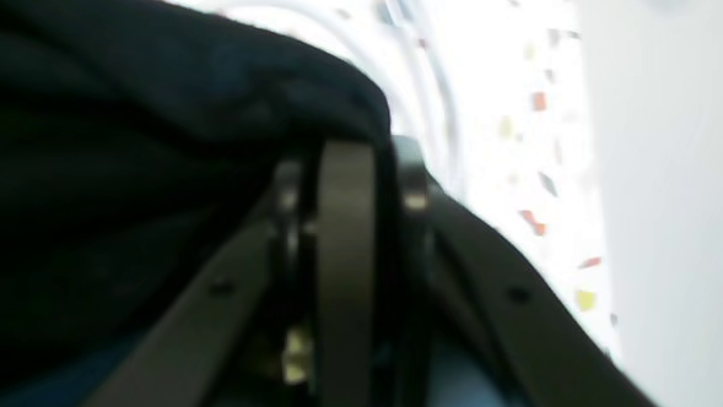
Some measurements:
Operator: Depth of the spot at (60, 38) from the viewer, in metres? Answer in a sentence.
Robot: The depth of the spot at (60, 38) is 0.164m.
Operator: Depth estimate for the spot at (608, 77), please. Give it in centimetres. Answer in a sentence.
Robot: Along the camera's viewing axis, the spot at (608, 77) is 35.2cm out.
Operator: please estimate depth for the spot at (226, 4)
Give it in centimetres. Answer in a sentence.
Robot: The camera sees the spot at (226, 4) at a depth of 22.8cm.
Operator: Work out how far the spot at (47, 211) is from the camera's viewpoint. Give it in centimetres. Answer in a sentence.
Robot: In camera coordinates, the spot at (47, 211) has a depth of 17.0cm.
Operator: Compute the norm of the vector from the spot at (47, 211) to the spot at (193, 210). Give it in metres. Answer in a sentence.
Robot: Between the spot at (47, 211) and the spot at (193, 210), the distance is 0.036m.
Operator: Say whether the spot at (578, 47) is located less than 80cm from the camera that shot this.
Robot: Yep
